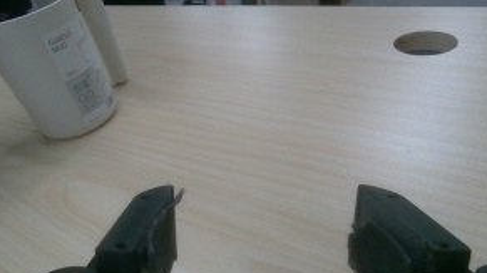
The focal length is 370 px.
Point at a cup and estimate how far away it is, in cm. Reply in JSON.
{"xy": [57, 66], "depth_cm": 26.3}
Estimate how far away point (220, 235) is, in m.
0.201
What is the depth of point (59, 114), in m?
0.287
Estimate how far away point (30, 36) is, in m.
0.244
